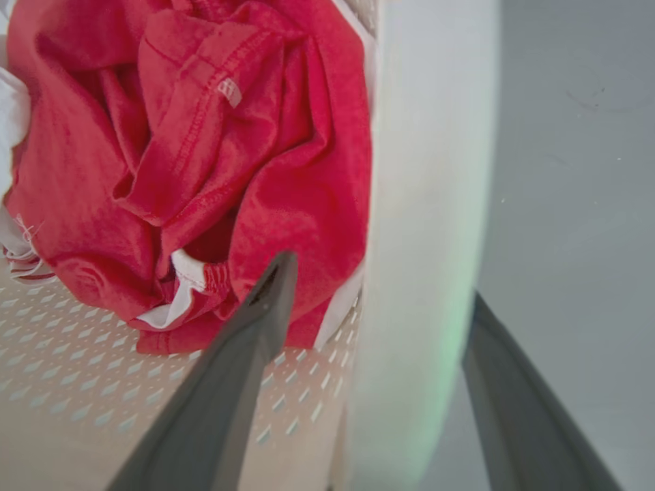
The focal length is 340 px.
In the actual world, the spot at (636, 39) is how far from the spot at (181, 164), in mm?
246
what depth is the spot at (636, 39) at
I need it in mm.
157
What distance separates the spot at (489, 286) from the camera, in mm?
203
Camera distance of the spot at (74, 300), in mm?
238
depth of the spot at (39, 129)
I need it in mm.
181
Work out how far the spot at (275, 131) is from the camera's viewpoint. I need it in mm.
174
